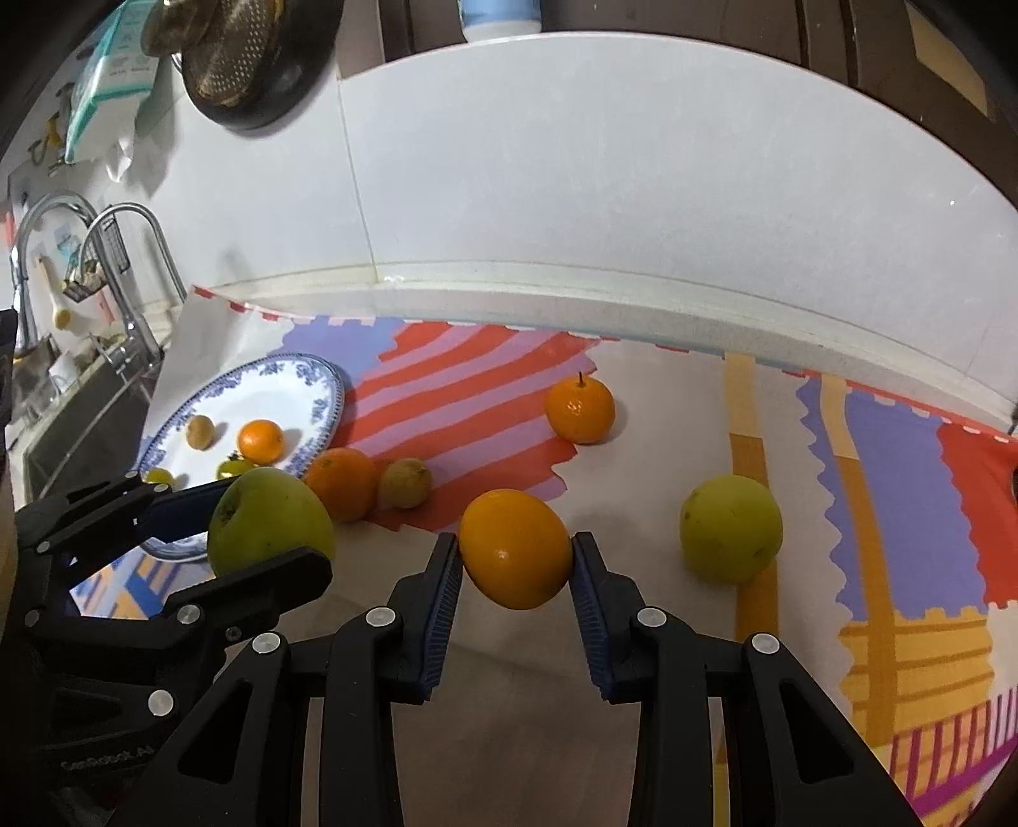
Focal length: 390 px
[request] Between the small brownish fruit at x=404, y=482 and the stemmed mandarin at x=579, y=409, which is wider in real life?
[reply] the stemmed mandarin
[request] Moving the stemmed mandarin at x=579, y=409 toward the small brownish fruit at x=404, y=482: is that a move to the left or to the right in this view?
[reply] left
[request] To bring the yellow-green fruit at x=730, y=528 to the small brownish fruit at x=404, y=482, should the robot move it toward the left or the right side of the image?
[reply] left
